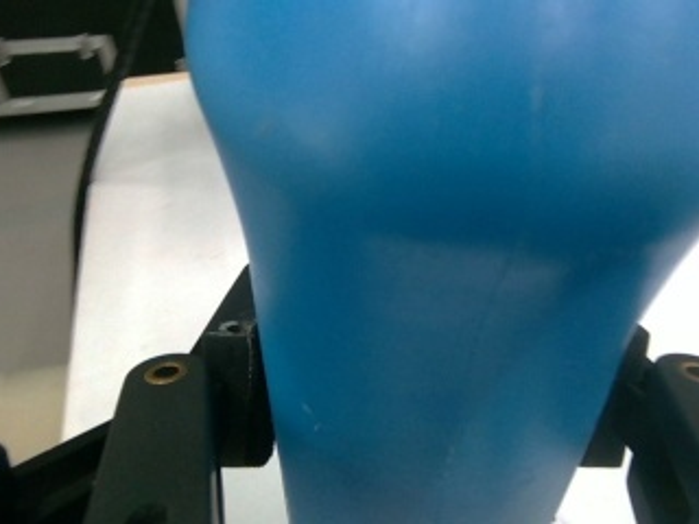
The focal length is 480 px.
<question>What's the camera's distance to the spot at x=239, y=376?
[A] 0.078m [B] 0.338m [C] 0.163m [D] 0.702m</question>
<answer>[A]</answer>
<question>Which is further into the scene, the spot at x=534, y=492 or the spot at x=195, y=300?
[A] the spot at x=534, y=492 [B] the spot at x=195, y=300</question>
<answer>[B]</answer>
<question>Need depth of the spot at x=95, y=38 from the camera.
[A] 6.317m [B] 4.313m [C] 2.011m [D] 2.946m</question>
<answer>[C]</answer>
<question>If I'm looking through this camera, how far away is the spot at x=9, y=112?
[A] 3.242m [B] 2.031m</question>
<answer>[B]</answer>
